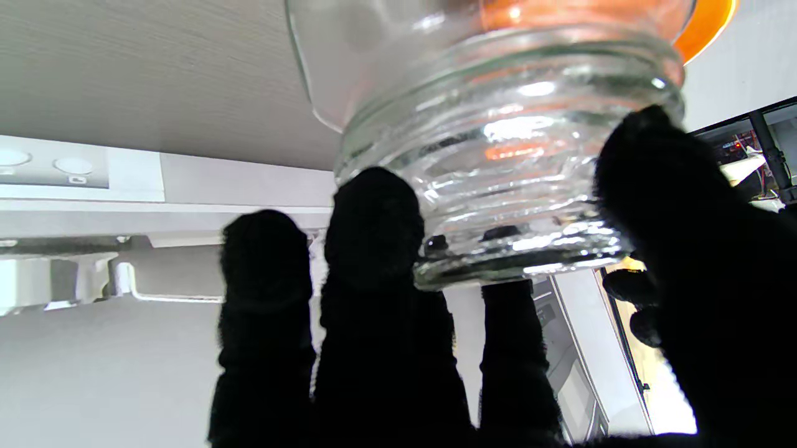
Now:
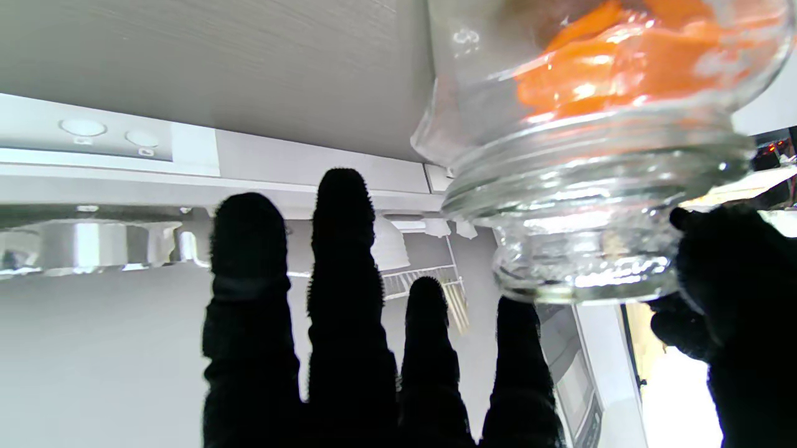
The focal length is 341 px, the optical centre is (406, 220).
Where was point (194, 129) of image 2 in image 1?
[134, 154]
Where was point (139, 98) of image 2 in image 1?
[65, 121]
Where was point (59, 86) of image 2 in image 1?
out of view
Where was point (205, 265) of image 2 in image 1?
[148, 297]
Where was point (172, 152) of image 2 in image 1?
[108, 178]
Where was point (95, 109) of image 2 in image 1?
[19, 137]
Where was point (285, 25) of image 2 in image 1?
[205, 25]
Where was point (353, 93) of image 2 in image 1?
[299, 102]
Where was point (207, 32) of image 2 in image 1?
[119, 37]
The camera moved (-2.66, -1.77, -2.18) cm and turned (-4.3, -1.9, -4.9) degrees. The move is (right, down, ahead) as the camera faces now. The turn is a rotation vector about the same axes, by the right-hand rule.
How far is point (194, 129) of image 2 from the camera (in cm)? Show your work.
In image 1: (134, 154)
Lens distortion: small
With the camera's turn undone = (134, 154) rotated by (4.3, 1.9, 4.9) degrees = (155, 106)
Shift in x = 155 − 194 = -39 px
Pixels from centre = 155 − 406 = -251 px
Depth = (focal length × move right − pixels from centre × move ahead) ÷ shift = (341 × (-2.66) − (-251) × (-2.18)) ÷ (-39) = (-907.06 − 547.18) ÷ (-39) = -1454.24 ÷ (-39) = 37.3 cm
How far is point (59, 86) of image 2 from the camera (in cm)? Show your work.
In image 1: out of view, so can't triangulate
Depth by eye ≈ 26.7 cm
